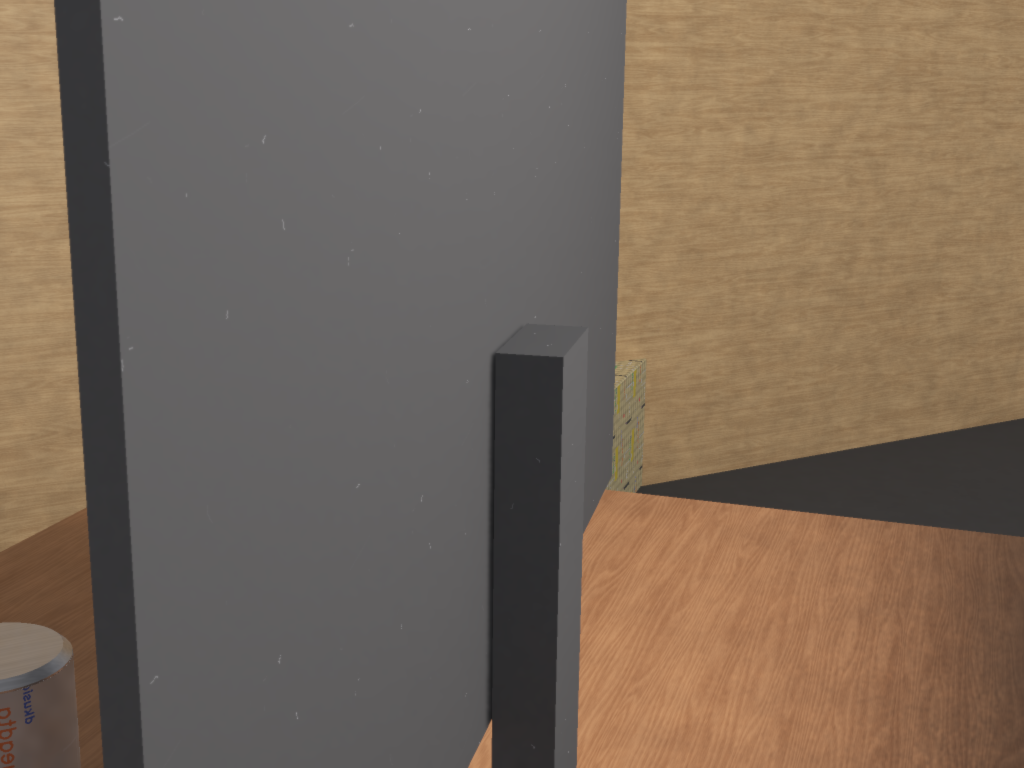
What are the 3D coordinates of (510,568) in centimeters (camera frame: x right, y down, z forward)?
(-0.1, 6.9, 52.4)

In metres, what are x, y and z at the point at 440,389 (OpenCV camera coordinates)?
(-0.022, 0.002, 0.438)

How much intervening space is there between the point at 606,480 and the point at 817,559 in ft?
1.05

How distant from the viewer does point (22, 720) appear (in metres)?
0.63

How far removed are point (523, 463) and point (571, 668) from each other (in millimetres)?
104

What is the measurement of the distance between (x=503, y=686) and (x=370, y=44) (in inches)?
10.90

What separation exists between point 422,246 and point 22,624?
38.0 centimetres

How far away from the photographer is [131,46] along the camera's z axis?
0.23 metres

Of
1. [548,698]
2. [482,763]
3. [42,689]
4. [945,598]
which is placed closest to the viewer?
[548,698]

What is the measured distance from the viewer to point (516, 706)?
53.7cm

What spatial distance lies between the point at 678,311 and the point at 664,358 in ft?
0.44

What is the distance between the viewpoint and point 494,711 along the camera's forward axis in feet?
1.77

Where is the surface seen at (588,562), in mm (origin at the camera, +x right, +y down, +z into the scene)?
(59, 137, 1069)

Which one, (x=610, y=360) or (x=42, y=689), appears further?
(x=610, y=360)

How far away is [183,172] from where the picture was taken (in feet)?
0.82

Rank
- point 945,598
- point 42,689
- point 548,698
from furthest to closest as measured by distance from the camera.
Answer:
point 945,598, point 42,689, point 548,698

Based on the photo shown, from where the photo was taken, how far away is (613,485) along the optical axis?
11.547ft

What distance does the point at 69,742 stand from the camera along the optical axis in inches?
25.74

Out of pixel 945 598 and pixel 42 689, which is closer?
pixel 42 689

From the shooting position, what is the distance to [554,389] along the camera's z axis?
50.3 cm

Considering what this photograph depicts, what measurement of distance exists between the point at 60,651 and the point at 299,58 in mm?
432

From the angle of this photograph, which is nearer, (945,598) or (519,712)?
(519,712)

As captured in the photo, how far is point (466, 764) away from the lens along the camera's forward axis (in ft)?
1.67
